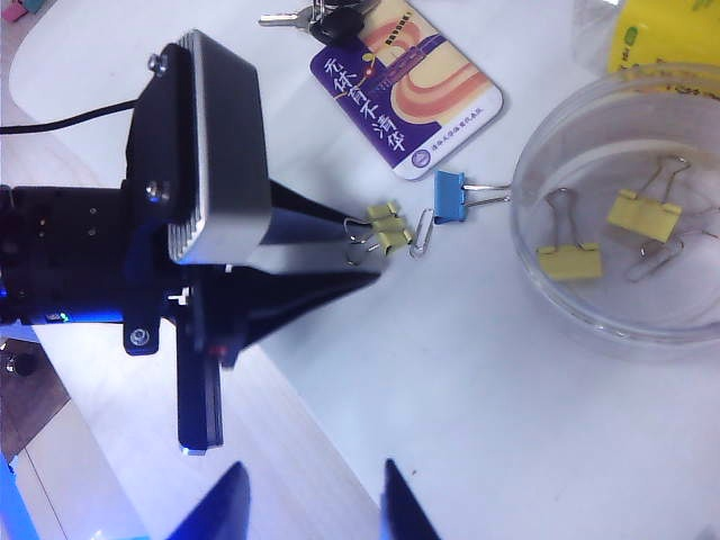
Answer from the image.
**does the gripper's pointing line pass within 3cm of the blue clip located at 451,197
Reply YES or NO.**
NO

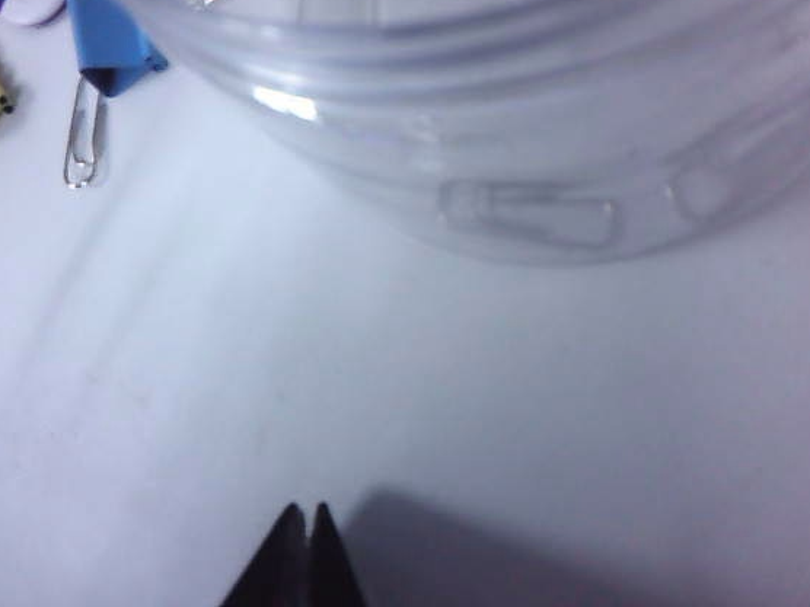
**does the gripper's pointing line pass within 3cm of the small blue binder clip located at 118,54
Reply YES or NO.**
NO

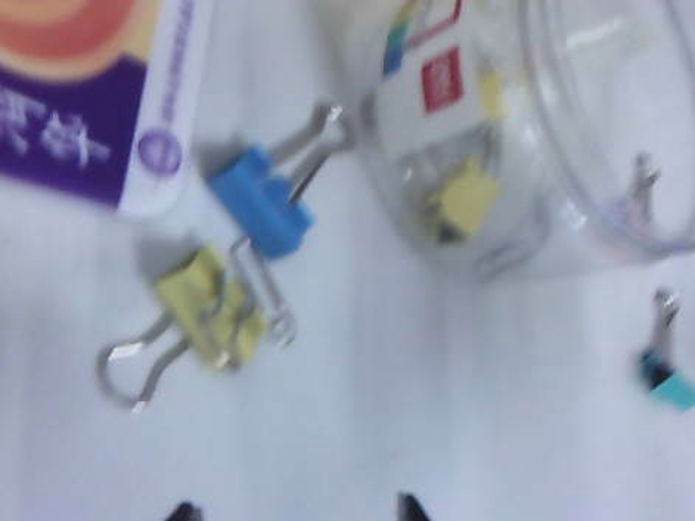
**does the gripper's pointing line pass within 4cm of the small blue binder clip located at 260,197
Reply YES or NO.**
YES

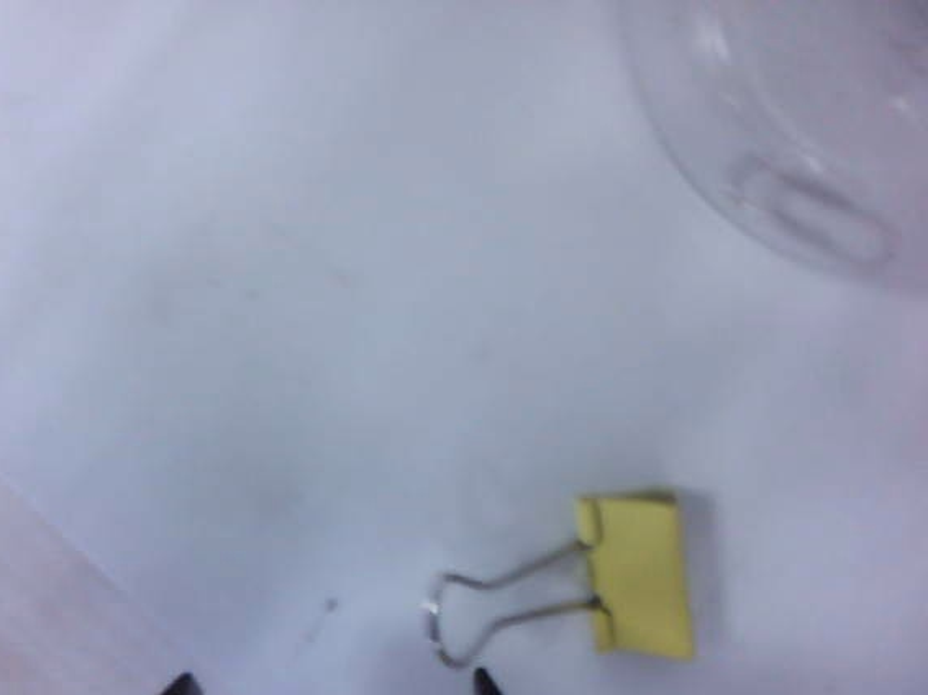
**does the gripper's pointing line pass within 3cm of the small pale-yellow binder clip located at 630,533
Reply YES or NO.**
NO

